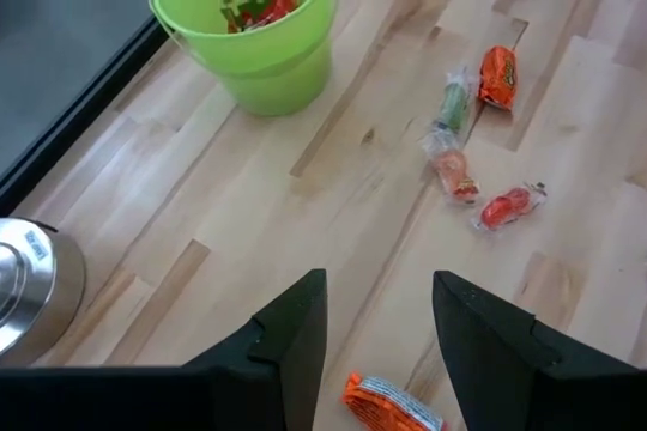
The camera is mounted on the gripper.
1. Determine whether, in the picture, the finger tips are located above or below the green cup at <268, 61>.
The finger tips appear below the green cup at <268, 61> in the picture.
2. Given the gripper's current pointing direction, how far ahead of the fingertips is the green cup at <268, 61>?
Along where the gripper points, the separation between its tips and the green cup at <268, 61> is 9.0 in.
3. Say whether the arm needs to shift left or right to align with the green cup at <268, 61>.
Relative to my fingers, the green cup at <268, 61> is on my left.
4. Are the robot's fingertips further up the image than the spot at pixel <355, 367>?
Yes.
